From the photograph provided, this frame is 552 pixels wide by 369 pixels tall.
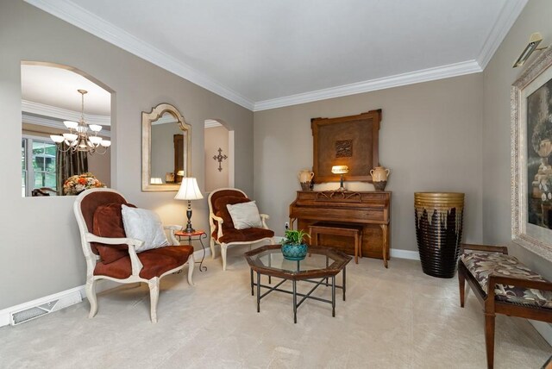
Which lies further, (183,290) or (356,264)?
(356,264)

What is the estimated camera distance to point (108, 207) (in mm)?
2221

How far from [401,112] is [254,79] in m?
2.29

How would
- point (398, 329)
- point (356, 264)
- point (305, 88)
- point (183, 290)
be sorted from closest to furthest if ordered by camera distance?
1. point (398, 329)
2. point (183, 290)
3. point (356, 264)
4. point (305, 88)

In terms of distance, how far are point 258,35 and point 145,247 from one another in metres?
2.47

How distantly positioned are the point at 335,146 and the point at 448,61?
1.85 meters

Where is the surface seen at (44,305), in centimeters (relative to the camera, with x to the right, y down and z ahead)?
(-194, 102, 210)

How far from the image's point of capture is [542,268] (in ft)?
5.89

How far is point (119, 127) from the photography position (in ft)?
8.78

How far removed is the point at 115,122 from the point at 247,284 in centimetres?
223

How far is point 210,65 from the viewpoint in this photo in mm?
3430

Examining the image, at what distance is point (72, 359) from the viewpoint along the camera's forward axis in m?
1.54

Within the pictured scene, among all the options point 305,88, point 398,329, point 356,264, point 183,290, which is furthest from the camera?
point 305,88

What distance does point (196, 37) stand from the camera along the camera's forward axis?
277 cm

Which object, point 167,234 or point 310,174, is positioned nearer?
point 167,234

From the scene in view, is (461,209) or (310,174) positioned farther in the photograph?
(310,174)

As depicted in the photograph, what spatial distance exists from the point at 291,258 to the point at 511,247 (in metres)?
2.05

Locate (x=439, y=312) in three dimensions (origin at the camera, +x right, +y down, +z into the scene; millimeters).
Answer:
(1370, 1073, 2096)

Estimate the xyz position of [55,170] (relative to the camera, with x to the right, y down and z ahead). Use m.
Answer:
(-5.24, -0.34, 5.95)

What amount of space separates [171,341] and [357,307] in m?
1.51

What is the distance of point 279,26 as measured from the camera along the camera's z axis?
257 centimetres

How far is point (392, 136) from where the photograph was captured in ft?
12.6

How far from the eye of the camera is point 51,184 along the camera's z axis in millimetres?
5910
